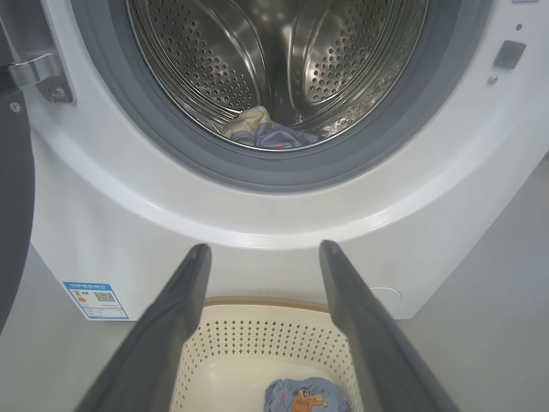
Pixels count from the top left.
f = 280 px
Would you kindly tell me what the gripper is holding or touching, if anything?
Nothing; it appears empty
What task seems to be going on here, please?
Moving laundry between washer and basket
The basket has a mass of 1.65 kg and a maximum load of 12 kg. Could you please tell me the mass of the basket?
1.65 kg
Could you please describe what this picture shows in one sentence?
A robot gripper's two dark fingers point toward an open white front-loading washing machine with some cloth in its metal drum, with a cream basket holding a blue cloth item below it.
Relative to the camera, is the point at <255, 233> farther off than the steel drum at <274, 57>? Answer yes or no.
No.
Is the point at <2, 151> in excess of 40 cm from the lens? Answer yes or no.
No.
